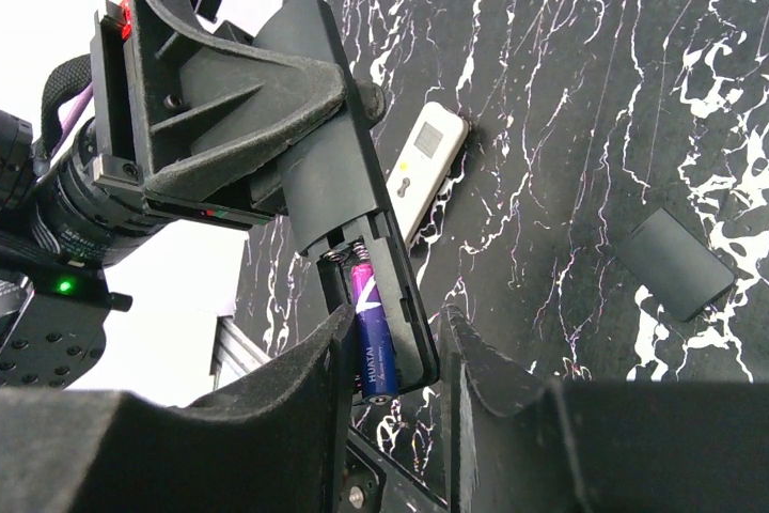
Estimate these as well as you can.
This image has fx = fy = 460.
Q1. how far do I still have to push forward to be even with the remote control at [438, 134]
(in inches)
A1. 9.2 inches

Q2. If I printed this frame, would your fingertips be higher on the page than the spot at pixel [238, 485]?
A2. yes

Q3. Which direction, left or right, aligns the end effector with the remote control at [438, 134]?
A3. right

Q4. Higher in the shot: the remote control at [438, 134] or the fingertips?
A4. the remote control at [438, 134]

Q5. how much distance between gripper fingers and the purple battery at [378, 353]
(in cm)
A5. 2.0 centimetres

